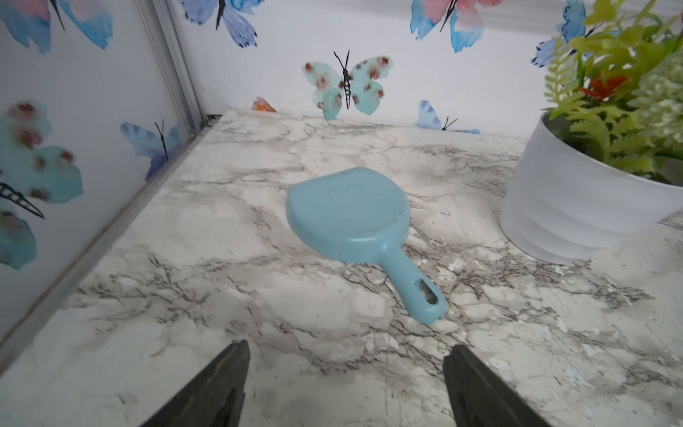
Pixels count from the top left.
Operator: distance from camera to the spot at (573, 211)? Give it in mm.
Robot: about 213 mm
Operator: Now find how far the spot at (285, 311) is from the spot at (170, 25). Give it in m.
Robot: about 0.438 m
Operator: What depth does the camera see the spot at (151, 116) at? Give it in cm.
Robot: about 35.3 cm
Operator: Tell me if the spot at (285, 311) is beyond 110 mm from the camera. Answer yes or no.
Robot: yes
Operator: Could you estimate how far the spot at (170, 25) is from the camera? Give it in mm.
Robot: about 362 mm
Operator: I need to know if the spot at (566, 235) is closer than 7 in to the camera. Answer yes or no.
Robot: no
